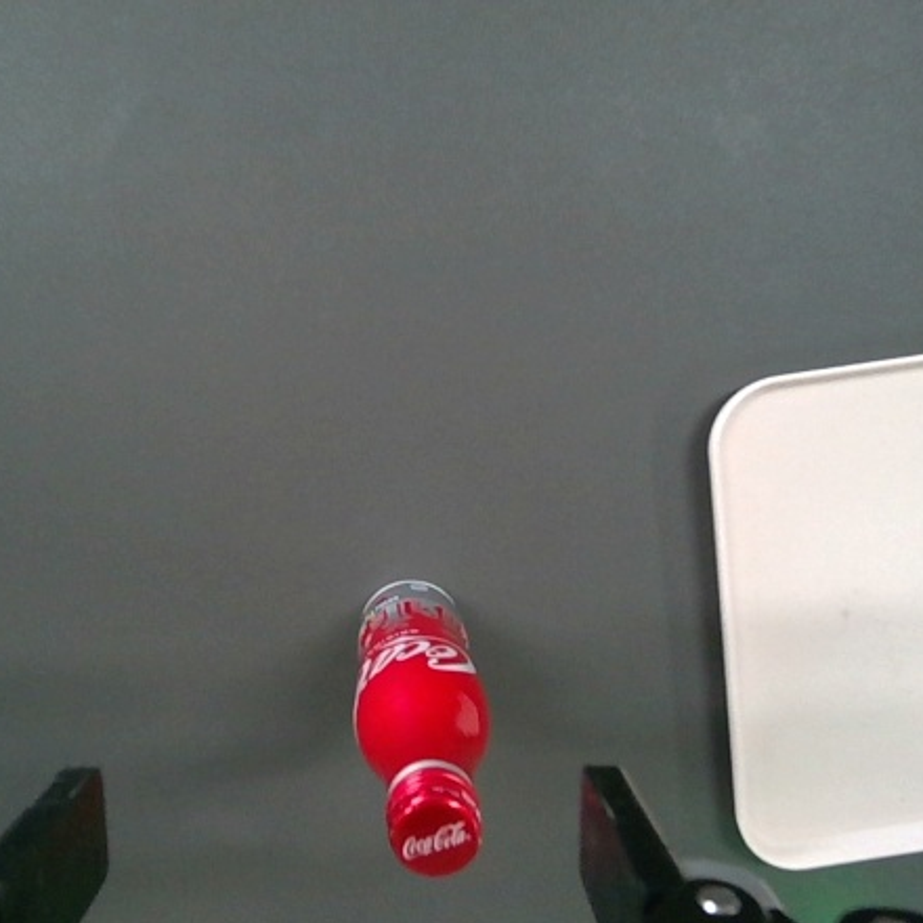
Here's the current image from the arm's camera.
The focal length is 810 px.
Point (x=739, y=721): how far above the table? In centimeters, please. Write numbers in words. zero centimetres
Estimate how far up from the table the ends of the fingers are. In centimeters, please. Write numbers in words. twenty-five centimetres
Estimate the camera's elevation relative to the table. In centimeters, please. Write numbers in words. thirty-nine centimetres
